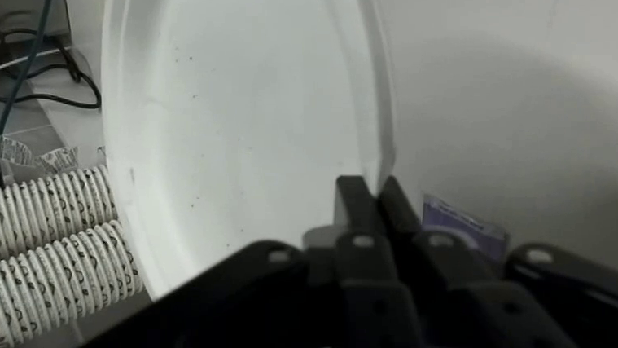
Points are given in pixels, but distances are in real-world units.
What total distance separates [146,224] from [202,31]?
114mm

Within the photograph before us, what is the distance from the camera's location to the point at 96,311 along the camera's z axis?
0.685 metres

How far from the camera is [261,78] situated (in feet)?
0.797

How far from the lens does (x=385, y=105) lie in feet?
0.557

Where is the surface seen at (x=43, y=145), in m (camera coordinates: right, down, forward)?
(-0.476, -0.051, 1.032)

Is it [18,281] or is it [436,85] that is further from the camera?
[18,281]

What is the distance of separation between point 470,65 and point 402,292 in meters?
0.280

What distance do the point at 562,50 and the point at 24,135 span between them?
3.230 ft

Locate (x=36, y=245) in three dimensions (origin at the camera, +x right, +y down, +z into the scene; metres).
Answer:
(-0.325, 0.086, 0.689)

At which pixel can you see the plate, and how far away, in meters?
(252, 63), 0.246 meters

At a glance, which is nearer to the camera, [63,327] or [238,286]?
[238,286]

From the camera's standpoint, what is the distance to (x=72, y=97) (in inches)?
45.76

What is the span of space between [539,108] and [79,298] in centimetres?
49.2

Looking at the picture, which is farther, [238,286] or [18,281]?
[18,281]

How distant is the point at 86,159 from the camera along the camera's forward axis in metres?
0.889

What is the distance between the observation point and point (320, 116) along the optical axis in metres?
0.216

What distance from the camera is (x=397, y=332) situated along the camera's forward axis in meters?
0.094

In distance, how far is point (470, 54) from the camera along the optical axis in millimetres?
358
